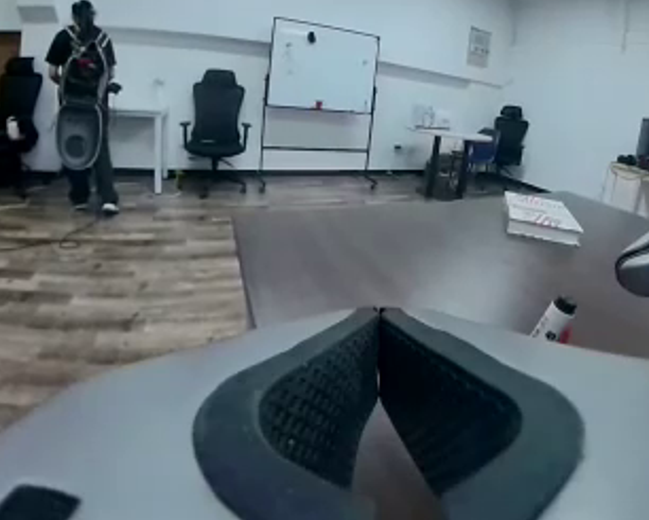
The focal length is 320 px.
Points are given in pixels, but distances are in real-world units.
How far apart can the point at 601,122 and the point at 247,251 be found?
4386 millimetres

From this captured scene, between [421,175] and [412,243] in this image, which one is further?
[421,175]

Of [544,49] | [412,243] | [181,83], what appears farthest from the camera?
[544,49]

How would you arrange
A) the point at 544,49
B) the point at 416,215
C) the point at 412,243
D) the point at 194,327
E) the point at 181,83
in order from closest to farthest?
the point at 412,243
the point at 416,215
the point at 194,327
the point at 181,83
the point at 544,49

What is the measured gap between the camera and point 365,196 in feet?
10.850

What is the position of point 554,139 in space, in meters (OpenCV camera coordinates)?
(3.131, -1.473, 3.445)

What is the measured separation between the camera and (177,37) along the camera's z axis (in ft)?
8.336

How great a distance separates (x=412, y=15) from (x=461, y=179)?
2.156 m

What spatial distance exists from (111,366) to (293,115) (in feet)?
9.428

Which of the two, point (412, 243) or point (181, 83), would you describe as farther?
point (181, 83)

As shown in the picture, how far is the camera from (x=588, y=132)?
2.965 m

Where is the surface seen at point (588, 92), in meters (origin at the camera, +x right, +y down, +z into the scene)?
(3.307, -1.885, 2.781)

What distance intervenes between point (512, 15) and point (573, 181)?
2.774m

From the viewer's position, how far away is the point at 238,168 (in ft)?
11.097

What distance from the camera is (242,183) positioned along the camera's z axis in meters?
3.130

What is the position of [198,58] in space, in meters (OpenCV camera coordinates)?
(-1.346, -1.903, 2.708)

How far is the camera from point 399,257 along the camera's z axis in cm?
54.0

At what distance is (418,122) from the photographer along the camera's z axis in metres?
3.295

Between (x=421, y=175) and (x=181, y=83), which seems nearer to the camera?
(x=181, y=83)

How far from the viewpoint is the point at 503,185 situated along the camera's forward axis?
13.406 feet

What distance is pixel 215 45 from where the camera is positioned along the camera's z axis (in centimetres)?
268.6

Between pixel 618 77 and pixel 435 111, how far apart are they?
7.758 ft

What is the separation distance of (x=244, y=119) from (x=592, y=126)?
4.222 metres
